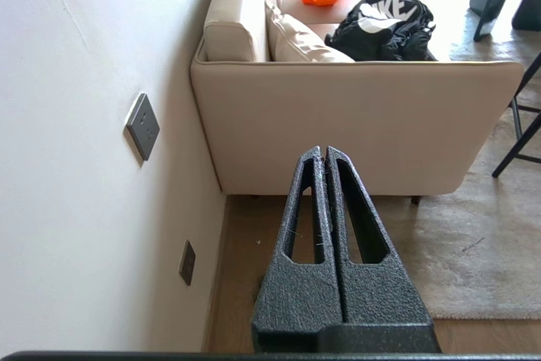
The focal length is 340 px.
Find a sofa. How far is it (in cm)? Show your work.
Pixel: (350, 120)
Edges: (194, 88), (515, 89)
Apparent size = √((515 − 194)² + (89 − 88)²) = 321 px
Actual size ≈ 82.7 cm
Depth = focal length × actual size / apparent size = 340 × 82.7 / 321 = 87.6 cm
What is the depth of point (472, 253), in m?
1.242
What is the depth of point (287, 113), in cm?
93.4
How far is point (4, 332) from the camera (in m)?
0.310
